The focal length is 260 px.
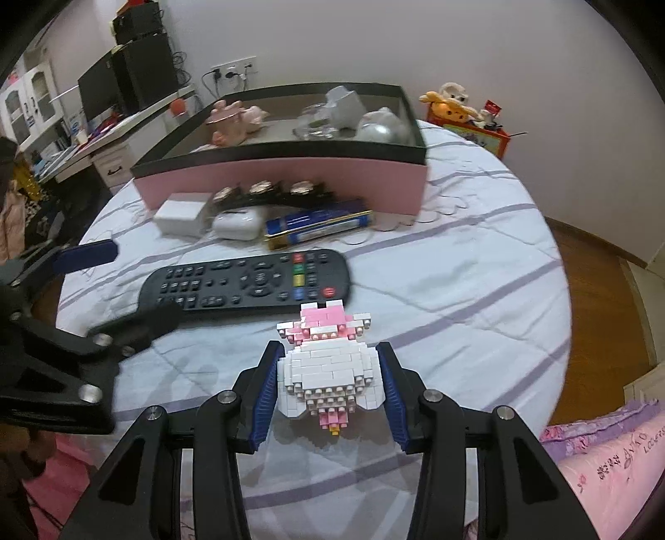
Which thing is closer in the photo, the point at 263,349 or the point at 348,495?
the point at 348,495

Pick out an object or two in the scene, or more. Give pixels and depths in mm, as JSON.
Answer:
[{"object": "round worktop", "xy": [457, 266], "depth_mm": 160}, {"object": "white earbud case", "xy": [239, 222], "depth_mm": 179}, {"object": "blue tin", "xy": [317, 224], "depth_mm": 176}, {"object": "white charger", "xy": [180, 214], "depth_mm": 185}, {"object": "remote control", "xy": [245, 285], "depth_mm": 149}, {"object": "black hair clip", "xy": [270, 192], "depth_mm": 175}]

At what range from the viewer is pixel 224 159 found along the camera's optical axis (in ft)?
0.574

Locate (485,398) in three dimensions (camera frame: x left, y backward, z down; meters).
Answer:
(-0.085, -0.109, 0.061)

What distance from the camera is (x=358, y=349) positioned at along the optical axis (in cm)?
9.7

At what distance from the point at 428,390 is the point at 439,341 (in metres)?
0.062

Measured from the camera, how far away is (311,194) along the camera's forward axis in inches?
7.01

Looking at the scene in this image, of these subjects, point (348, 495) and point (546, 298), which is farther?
point (546, 298)

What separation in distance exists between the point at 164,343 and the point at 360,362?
0.127m

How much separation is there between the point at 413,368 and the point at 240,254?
13.9 cm

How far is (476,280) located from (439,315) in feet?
0.138

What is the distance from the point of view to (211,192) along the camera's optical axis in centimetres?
20.1

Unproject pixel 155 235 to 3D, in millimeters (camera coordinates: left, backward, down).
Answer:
(163, -200, -47)

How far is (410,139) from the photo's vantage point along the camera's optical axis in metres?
0.201

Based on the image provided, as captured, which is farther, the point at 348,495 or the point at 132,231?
the point at 132,231

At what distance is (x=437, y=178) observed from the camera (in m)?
0.220

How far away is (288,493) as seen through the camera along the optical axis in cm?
9.0

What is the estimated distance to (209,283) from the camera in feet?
0.493
